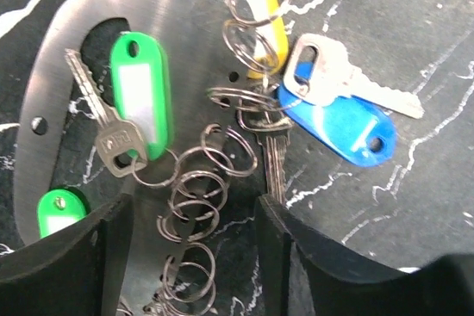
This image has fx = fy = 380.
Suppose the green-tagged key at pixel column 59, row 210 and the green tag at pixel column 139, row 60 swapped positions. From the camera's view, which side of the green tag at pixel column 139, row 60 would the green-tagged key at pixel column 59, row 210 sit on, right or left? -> right
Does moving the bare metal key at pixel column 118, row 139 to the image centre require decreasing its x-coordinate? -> no
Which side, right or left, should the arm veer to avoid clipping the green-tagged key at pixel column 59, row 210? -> right
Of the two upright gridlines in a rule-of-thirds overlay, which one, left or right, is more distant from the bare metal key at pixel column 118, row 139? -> right
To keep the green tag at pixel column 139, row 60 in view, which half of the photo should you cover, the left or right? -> right
